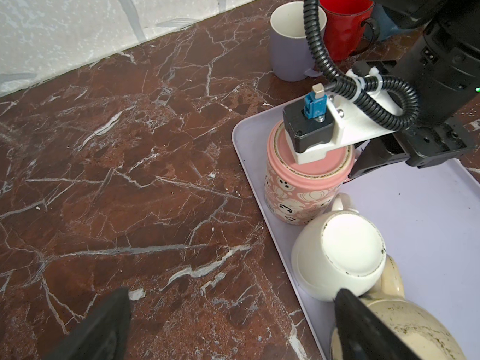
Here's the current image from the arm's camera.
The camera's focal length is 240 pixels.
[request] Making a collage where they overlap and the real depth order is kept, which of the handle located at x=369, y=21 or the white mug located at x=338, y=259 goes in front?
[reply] the white mug
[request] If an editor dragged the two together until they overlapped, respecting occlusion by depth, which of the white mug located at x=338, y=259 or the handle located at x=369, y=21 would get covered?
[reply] the handle
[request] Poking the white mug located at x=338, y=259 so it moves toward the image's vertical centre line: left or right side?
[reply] right
